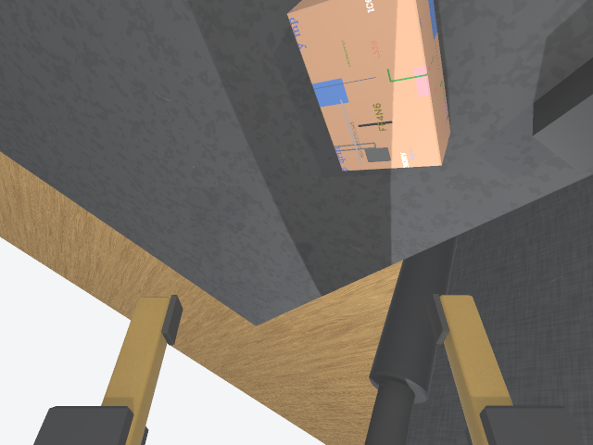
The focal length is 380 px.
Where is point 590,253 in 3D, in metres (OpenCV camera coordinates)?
(0.499, 0.053, 0.644)

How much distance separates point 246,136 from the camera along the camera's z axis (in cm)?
35.5

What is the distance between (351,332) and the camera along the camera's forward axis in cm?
232.7

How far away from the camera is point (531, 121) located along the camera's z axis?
24.4 cm

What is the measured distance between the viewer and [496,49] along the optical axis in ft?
0.732

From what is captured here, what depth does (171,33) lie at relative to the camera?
0.306 metres

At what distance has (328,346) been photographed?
2.610 meters

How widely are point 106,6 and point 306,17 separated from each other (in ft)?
0.658

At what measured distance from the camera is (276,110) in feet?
1.047

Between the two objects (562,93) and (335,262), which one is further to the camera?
(335,262)

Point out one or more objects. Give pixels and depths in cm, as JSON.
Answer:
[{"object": "box", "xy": [376, 80], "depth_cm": 22.2}, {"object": "block", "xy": [568, 119], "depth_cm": 20.0}]

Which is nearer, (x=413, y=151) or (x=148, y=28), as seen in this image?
(x=413, y=151)

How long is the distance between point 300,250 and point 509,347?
0.457 meters

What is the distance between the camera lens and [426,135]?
0.235 m

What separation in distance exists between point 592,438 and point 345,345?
2.089 metres

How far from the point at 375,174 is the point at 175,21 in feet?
0.662

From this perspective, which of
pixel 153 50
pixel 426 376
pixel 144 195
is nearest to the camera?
pixel 153 50

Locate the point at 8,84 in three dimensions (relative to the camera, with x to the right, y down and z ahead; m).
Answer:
(-0.341, -0.163, 0.449)
